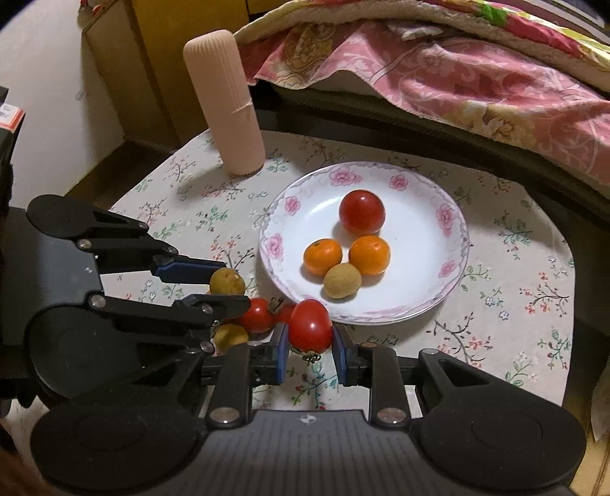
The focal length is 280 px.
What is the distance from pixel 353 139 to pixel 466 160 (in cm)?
13.6

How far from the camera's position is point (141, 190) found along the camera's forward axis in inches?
14.57

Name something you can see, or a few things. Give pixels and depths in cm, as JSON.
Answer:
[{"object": "red tomato", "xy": [310, 326], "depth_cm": 13.5}, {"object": "floral tablecloth", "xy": [507, 290], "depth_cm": 21.1}]

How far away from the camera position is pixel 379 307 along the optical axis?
212mm

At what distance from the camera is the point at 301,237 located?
0.270m

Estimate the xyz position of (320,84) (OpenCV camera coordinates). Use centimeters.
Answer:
(1.6, -22.6, 30.7)

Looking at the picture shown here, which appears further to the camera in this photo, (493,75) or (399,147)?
(399,147)

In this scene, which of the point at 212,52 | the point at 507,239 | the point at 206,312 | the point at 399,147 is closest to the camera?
the point at 206,312

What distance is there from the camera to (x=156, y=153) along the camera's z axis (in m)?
0.851

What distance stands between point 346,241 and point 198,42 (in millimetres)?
258

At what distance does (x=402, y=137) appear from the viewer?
0.914ft

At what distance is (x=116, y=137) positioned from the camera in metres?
0.846

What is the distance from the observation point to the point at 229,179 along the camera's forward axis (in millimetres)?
357

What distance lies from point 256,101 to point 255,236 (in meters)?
0.228

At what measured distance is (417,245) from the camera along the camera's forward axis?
0.247 metres

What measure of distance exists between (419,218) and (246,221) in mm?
182

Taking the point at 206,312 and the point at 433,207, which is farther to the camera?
the point at 433,207

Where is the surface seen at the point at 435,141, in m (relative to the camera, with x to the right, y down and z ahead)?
(0.139, -0.133, 0.267)
